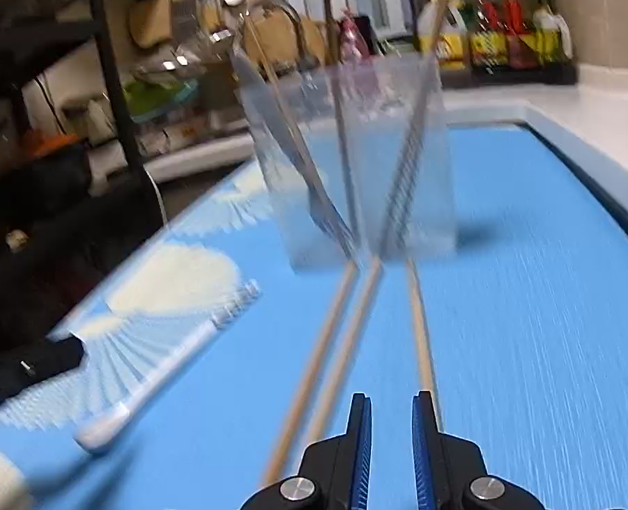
Input: What is the distance between the camera and the spot at pixel (227, 456)? Roughly is fine.
Output: 19 centimetres
Input: the depth at the spot at pixel (290, 100)? Roughly is fine.
Output: 30 centimetres
Input: which one is more distant the spot at pixel (440, 409) or the spot at pixel (386, 86)
Output: the spot at pixel (386, 86)
